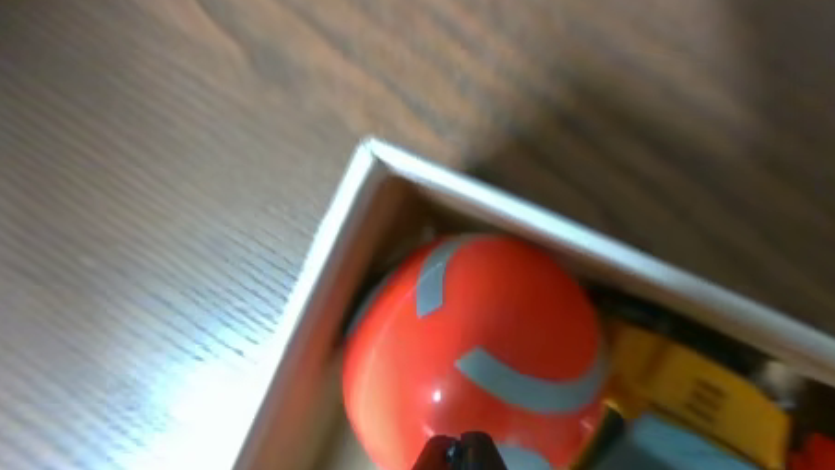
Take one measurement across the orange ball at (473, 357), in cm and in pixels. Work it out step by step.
Actual size ≈ 5.6 cm
Opposite edges: (346, 350), (604, 366)
Size in pixels = √((604 - 346)² + (366 - 350)²) = 258 px
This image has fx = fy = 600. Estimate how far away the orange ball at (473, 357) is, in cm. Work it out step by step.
Depth = focal length · actual size / size in pixels = 600 · 5.6 / 258 = 13.0 cm
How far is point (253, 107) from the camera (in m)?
0.194
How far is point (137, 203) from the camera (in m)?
0.197
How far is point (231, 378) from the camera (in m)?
0.196
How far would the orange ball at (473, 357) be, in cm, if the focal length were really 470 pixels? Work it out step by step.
Depth = focal length · actual size / size in pixels = 470 · 5.6 / 258 = 10.2 cm
